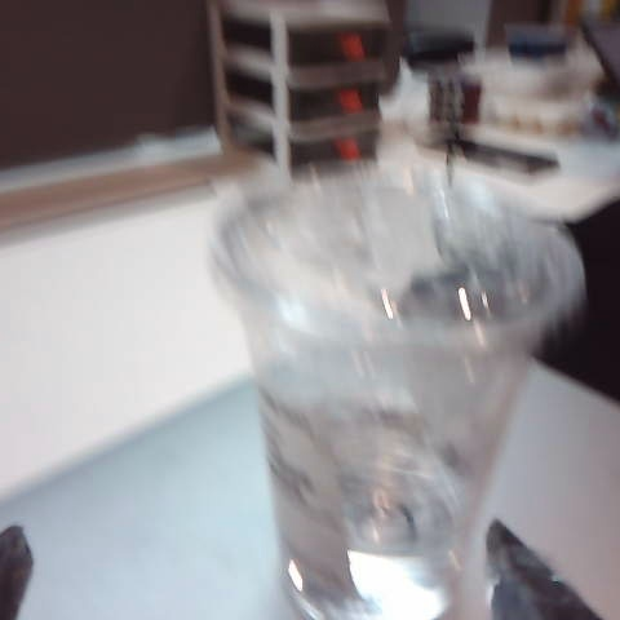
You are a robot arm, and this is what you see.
forward gap from the gripper tips along the gripper's axis to the blurred coffee cup near (x=390, y=388) - 43 millimeters
the blurred coffee cup near (x=390, y=388) left-right relation to gripper - right
